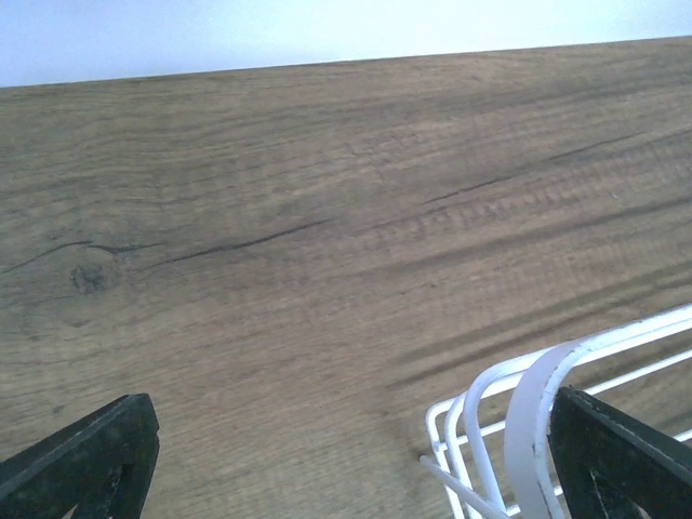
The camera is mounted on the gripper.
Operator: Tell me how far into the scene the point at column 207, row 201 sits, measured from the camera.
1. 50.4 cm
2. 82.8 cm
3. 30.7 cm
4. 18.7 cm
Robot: 4
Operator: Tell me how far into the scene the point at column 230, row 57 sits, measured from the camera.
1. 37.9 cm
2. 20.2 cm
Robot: 2
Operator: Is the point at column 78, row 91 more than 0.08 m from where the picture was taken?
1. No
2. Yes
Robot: 2
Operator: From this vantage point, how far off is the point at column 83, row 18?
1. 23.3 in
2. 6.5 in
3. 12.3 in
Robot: 2
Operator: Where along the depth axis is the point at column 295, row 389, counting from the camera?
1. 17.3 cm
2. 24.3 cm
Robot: 1
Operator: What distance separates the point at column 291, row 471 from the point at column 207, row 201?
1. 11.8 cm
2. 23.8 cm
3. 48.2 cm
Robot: 1
